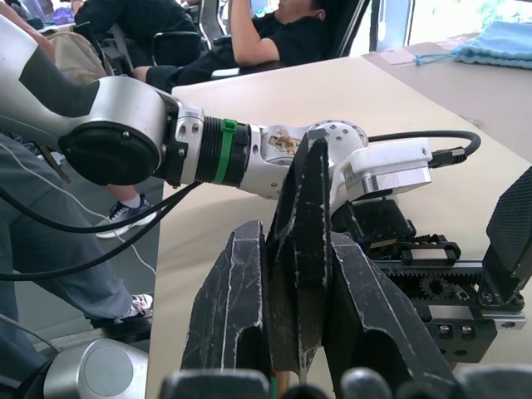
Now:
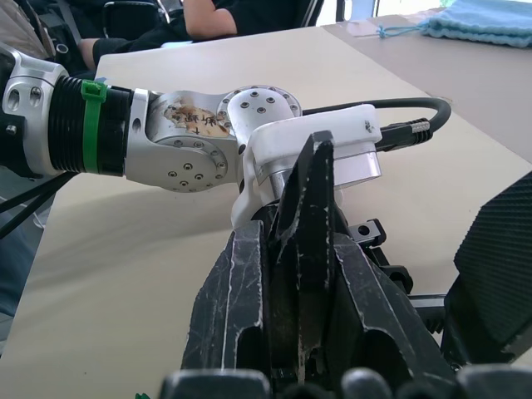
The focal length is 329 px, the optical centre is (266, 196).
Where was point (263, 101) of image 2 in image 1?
[340, 132]
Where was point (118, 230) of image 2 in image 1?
[221, 229]
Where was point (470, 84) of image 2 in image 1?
[501, 107]
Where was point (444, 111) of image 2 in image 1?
[475, 142]
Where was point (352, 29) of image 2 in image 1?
[389, 57]
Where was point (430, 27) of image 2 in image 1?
[462, 54]
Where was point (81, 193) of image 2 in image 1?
[186, 201]
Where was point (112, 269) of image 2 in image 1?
hidden
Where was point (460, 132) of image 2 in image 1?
[491, 150]
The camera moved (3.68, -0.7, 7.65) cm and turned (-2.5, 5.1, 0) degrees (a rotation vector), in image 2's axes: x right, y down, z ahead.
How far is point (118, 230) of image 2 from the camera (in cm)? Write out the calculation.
Match in image 1: (221, 229)
Lens distortion: small
Corrected for the turn = (221, 229) rotated by (2.5, -5.1, 0) degrees = (191, 215)
Parallax in x = 191 - 118 = 73 px
Pixels from centre = 191 - 266 = -75 px
Depth = (focal length * move right - pixels from centre * move ahead) / parallax = (329 * 3.68 - (-75) * 7.65) / 73 = (1210.72 - (-573.75)) / 73 = 1784.47 / 73 = 24.4 cm
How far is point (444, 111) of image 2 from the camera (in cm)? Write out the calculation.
Match in image 1: (475, 142)
Lens distortion: small
Corrected for the turn = (475, 142) rotated by (2.5, -5.1, 0) degrees = (437, 130)
Parallax in y = 130 - 111 = 19 px
Pixels from centre = 130 - 196 = -66 px
Depth = (focal length * move down - pixels from centre * move ahead) / parallax = (329 * (-0.7) - (-66) * 7.65) / 19 = (-230.3 - (-504.9)) / 19 = 274.6 / 19 = 14.5 cm
